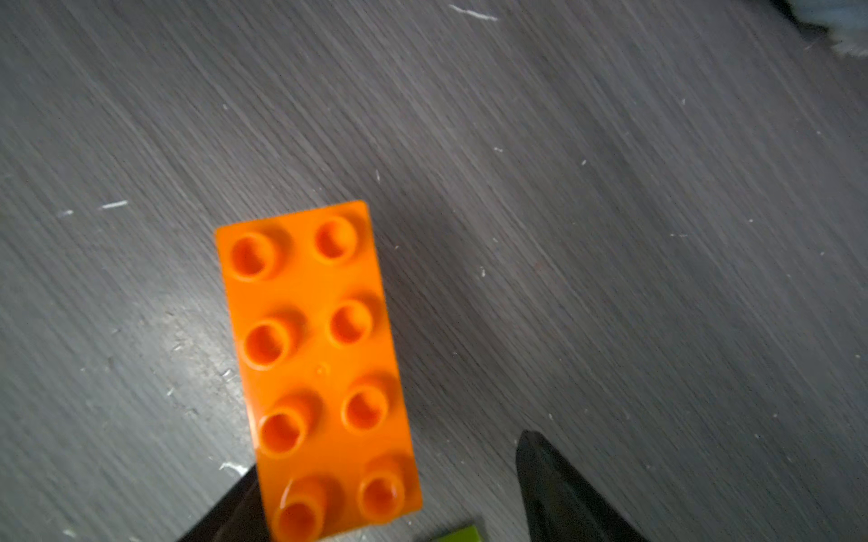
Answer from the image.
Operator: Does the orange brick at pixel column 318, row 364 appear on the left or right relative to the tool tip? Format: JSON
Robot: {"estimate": "left"}
